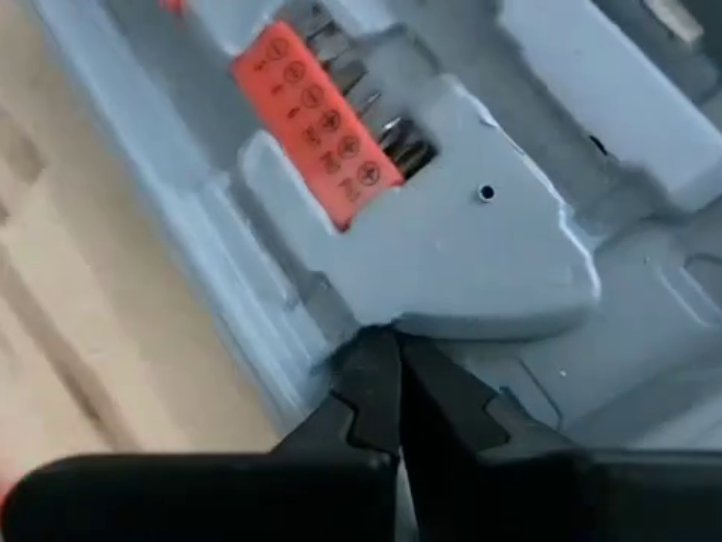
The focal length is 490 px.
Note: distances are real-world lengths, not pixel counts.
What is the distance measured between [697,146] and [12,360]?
0.190 meters

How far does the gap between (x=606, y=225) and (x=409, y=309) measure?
0.138ft

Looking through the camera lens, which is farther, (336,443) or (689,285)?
(689,285)

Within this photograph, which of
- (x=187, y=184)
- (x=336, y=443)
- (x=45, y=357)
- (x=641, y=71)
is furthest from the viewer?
(x=45, y=357)

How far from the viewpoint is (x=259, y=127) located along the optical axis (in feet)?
0.370

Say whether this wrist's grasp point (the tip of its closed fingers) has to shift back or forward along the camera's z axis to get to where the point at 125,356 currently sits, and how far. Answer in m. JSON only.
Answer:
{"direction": "forward", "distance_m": 0.031}

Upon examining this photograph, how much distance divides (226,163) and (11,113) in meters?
0.098

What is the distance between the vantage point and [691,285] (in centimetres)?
9.5

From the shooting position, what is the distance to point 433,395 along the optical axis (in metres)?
0.075

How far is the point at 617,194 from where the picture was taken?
3.77 inches

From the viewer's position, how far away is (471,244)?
9.5cm

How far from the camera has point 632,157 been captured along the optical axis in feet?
0.299

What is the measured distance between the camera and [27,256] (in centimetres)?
15.3

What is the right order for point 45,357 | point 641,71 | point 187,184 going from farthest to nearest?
point 45,357
point 187,184
point 641,71

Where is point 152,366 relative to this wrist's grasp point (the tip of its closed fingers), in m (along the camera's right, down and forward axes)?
(-0.068, 0.008, 0.028)

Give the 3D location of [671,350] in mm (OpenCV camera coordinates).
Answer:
(60, 15, 95)

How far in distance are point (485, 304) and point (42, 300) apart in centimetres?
13.5

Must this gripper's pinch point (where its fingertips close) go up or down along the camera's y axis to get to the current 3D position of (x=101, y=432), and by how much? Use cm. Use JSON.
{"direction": "down", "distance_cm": 2.8}

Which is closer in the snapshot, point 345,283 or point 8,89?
point 345,283

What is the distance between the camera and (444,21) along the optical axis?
0.106m

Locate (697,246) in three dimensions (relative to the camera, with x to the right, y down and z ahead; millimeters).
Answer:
(65, -5, 95)

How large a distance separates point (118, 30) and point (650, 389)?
14.8 centimetres

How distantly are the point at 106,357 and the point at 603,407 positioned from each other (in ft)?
0.430

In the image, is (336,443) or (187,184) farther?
(187,184)

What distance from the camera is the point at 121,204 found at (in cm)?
14.3

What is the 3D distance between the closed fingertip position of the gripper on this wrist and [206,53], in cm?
8.5

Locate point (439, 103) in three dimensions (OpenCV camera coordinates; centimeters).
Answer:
(1.6, -3.3, 9.8)
